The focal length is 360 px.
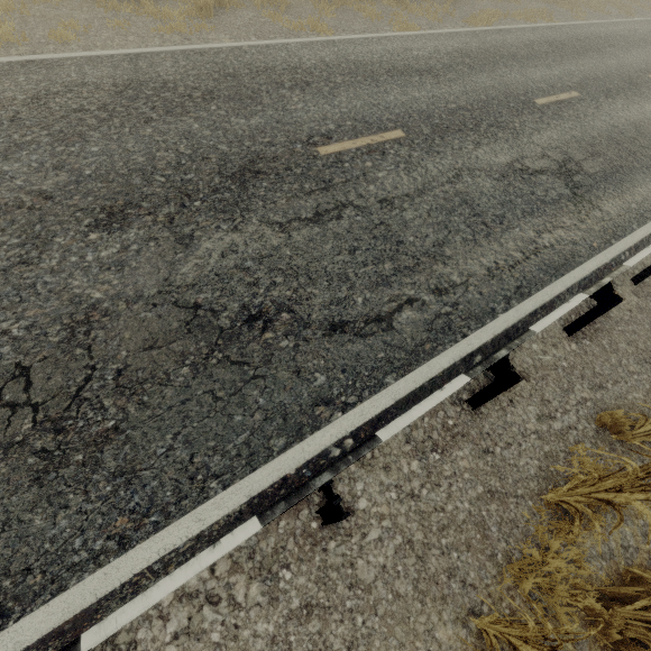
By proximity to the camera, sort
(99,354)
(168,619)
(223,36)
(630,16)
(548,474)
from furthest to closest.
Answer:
(630,16)
(223,36)
(548,474)
(99,354)
(168,619)

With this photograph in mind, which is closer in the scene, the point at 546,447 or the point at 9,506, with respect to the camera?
the point at 9,506

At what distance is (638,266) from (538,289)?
7.95 ft

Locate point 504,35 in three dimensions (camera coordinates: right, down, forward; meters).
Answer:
(5.14, -8.33, 9.98)

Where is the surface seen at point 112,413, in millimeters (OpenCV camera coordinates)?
(-1835, 760, 3184)

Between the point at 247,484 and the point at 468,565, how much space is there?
2115 millimetres

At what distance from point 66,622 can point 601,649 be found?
4.24 m

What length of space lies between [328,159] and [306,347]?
3193mm

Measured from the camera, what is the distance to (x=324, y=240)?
4592 mm

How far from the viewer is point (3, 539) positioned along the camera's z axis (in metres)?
2.67

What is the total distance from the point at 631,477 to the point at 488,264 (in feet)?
10.0

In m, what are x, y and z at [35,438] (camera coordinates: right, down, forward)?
(-2.34, 0.91, 2.99)

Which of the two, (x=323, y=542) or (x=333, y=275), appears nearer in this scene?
(x=323, y=542)

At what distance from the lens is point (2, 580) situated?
2.57 m

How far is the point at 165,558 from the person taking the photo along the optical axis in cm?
281

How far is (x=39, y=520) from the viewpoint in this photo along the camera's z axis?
276cm

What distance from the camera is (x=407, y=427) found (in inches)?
148

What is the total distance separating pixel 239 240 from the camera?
4341 mm

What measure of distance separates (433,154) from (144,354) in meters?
5.43

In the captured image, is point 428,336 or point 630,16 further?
point 630,16

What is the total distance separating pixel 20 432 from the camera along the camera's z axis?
299 centimetres

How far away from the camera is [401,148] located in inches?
234

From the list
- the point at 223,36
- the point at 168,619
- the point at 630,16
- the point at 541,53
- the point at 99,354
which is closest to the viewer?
the point at 168,619
